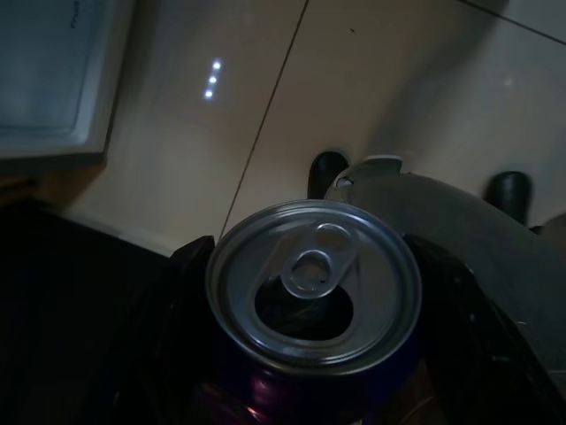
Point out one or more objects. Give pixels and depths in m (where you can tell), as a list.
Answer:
- drink can (314, 283)
- tiled floor (266, 88): 0.618 m

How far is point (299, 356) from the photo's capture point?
2.74 inches

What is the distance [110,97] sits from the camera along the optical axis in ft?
1.984

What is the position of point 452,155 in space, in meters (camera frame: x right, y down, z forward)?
(0.291, -0.098, 0.628)

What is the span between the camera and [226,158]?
64.7cm

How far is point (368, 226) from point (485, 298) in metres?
0.031

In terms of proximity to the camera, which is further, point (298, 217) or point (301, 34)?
point (301, 34)

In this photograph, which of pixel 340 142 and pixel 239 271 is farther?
pixel 340 142

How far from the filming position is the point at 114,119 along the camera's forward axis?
2.083ft

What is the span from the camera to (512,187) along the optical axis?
0.620 metres

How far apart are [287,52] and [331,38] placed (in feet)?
0.248

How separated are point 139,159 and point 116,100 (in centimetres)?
10.7

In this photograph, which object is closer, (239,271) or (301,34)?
(239,271)

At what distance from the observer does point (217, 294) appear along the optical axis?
0.079m

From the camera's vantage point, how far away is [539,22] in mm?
583

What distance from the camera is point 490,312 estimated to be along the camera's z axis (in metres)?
0.070

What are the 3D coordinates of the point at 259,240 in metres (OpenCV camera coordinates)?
(-0.007, 0.007, 0.093)

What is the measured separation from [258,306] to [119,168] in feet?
2.153
